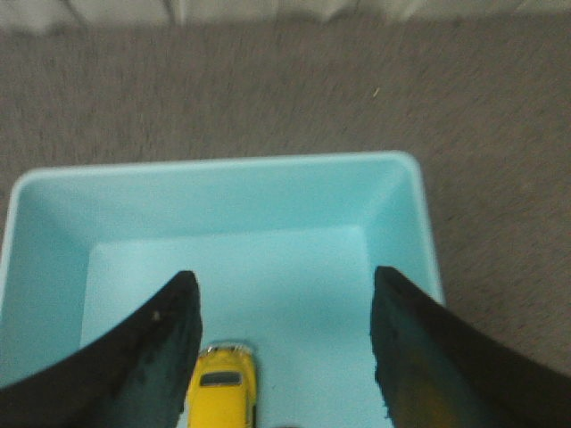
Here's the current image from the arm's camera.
Input: How far from the tips of my gripper is the blue box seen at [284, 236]?
Output: Roughly 23.0 cm.
Input: How far am I from the yellow beetle, measured at the fingertips?
Output: The fingertips are 18.6 cm from the yellow beetle.
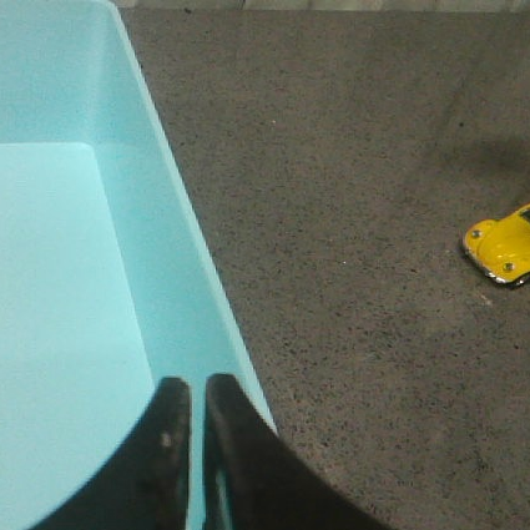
Input: How far from the tips of my gripper is the yellow beetle?
Output: Roughly 35.1 cm.
